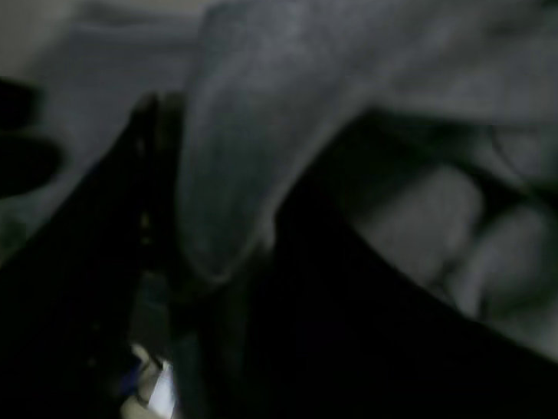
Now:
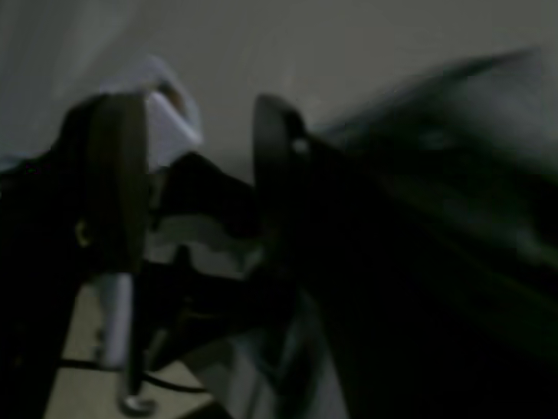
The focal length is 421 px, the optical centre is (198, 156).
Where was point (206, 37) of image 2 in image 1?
out of view
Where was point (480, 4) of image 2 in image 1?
out of view
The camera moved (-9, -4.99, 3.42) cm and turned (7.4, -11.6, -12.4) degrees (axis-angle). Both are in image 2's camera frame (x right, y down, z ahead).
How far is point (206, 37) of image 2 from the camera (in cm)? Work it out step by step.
In image 1: out of view, so can't triangulate
Depth by eye ~ 33.1 cm
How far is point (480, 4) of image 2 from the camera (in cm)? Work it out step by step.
In image 1: out of view, so can't triangulate
Depth by eye ~ 25.4 cm
